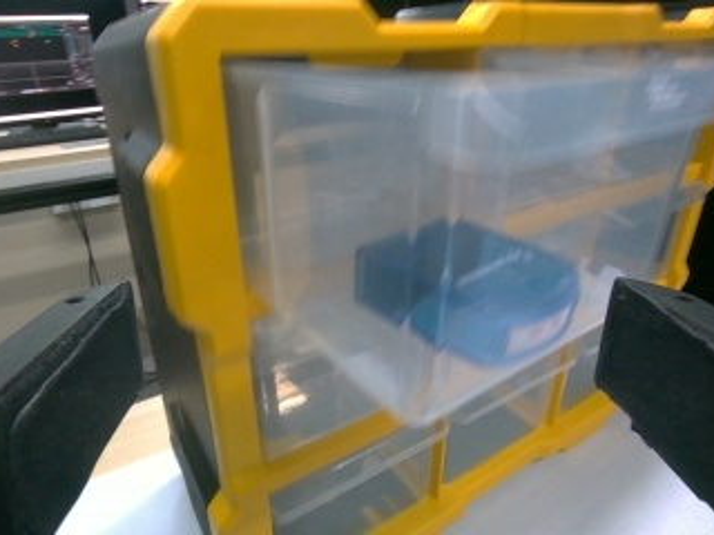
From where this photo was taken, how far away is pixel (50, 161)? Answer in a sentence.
I'd say 44.5 inches.
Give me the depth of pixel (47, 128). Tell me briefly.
Looks like 54.7 inches.
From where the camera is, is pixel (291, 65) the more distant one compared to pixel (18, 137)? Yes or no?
no
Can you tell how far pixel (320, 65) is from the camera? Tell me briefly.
About 6.6 inches.
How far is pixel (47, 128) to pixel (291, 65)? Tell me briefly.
~62.0 inches
